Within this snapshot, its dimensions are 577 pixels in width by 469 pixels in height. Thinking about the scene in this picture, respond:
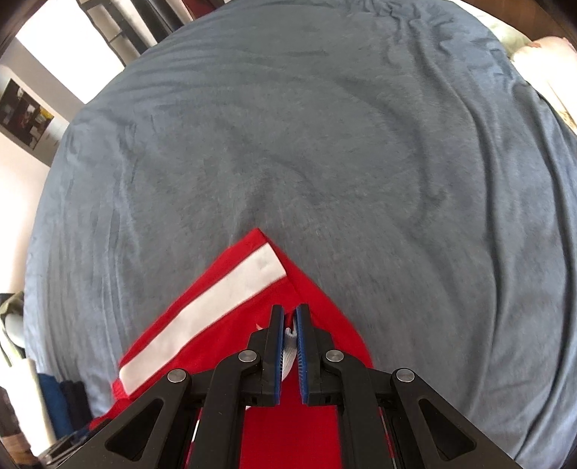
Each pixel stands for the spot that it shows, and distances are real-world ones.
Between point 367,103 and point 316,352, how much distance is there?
0.260 meters

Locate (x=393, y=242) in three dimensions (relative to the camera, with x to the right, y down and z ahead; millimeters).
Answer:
(84, 6, 174)

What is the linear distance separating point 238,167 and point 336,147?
4.07 inches

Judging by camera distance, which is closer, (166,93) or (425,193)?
(425,193)

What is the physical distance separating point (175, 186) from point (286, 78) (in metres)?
0.214

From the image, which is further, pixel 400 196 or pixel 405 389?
pixel 400 196

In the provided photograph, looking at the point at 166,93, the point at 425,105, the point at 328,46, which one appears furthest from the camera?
the point at 166,93

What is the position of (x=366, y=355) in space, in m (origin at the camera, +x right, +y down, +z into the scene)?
(0.057, 0.088, 0.148)

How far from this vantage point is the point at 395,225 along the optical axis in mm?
178

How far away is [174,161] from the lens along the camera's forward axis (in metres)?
0.275

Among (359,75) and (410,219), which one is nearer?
(410,219)

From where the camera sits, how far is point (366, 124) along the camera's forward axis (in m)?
0.220

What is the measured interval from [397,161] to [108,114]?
75.1 cm

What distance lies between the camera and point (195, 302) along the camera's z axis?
0.626ft

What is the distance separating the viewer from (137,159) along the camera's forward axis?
1.012 feet

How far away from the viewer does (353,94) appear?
0.787 ft

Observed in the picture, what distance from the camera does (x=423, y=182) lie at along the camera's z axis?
18.2 centimetres

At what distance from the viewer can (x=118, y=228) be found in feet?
0.870

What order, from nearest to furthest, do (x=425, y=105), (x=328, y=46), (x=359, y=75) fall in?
(x=425, y=105)
(x=359, y=75)
(x=328, y=46)

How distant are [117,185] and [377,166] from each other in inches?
14.89

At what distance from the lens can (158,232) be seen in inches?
9.43

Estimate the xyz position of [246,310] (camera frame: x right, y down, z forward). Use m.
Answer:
(-0.033, 0.060, 0.177)

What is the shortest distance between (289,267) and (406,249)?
0.096 metres
